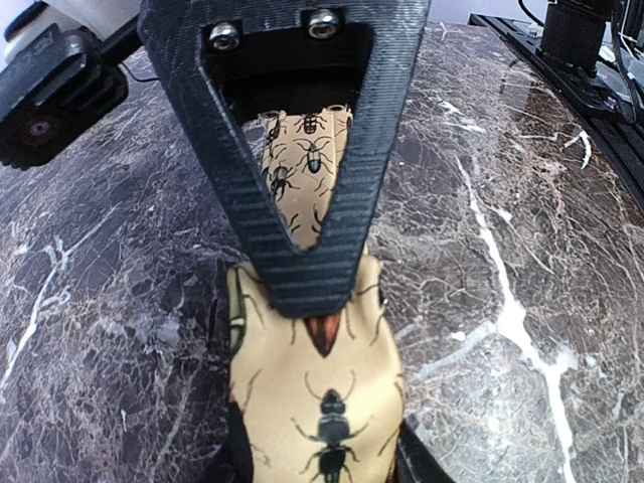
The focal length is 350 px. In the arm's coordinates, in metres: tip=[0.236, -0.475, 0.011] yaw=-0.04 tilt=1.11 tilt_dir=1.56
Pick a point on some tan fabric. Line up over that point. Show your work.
Tan fabric: at (300, 367)
Going straight down, the gripper lands at: (321, 425)
Error right in the image ~ -0.001 m
Error up in the image ~ 0.007 m
Image right, in the arm's axes = (cos(yaw), sin(yaw)) = (cos(-0.04), sin(-0.04)) = (0.999, -0.040)
Image up, in the arm's axes = (-sin(yaw), cos(yaw)) = (0.040, 0.999)
Move = error right * image right + error up * image up = -0.001 * (0.999, -0.040) + 0.007 * (0.040, 0.999) = (-0.001, 0.007) m
Target = tip + move = (0.236, -0.475) + (-0.001, 0.007) = (0.235, -0.468) m
Distance to move = sqrt((-0.001)**2 + 0.007**2) = 0.007 m
Lined up already (within 0.02 m)? 0.007 < 0.02, so yes
